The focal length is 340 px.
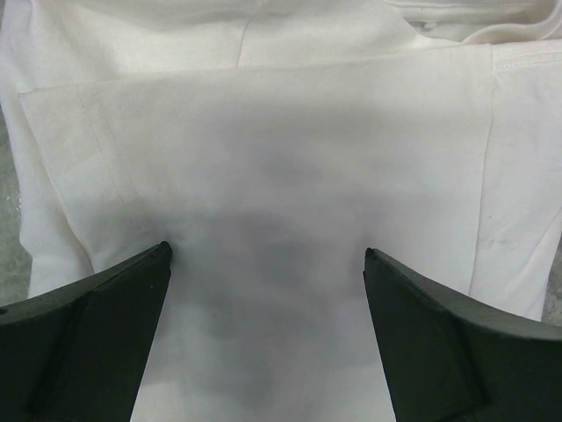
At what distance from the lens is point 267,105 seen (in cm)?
15.4

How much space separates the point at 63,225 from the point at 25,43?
0.07 metres

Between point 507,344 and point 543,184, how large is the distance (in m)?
0.15

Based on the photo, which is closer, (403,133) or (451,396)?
(451,396)

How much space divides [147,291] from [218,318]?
1.89 inches

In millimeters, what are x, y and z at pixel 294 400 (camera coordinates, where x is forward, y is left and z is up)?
(177, -8, -97)

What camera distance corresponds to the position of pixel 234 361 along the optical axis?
167 mm

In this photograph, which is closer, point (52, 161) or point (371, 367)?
point (52, 161)

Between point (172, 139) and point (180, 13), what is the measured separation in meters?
0.05

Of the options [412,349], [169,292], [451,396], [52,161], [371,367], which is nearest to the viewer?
[451,396]

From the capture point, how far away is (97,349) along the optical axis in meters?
0.09

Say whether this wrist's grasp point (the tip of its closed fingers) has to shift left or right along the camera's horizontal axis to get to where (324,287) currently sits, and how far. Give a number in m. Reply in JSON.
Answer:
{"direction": "right", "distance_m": 0.029}

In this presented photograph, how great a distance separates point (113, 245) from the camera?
14.8 cm

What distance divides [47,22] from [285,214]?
0.12 meters

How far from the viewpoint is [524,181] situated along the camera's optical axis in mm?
167

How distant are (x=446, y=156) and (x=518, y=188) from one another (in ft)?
0.13

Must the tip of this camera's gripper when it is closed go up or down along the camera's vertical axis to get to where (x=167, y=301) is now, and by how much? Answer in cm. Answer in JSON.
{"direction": "down", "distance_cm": 2.2}

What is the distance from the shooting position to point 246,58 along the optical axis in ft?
0.48

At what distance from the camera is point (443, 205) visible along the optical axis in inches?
6.57

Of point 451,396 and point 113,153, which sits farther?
point 113,153

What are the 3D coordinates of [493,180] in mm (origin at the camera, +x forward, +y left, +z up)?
(167, -105, 16)

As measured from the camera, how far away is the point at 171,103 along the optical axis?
0.482 ft

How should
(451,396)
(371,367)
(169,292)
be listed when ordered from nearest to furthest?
(451,396)
(169,292)
(371,367)

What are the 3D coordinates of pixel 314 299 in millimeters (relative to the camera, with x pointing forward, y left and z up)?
(174, -18, -43)

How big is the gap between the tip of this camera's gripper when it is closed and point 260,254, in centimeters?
1.6

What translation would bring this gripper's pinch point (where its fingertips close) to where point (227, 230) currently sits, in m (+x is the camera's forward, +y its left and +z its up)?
(0.011, 0.018, 0.010)

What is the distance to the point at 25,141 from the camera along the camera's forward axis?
13.6cm
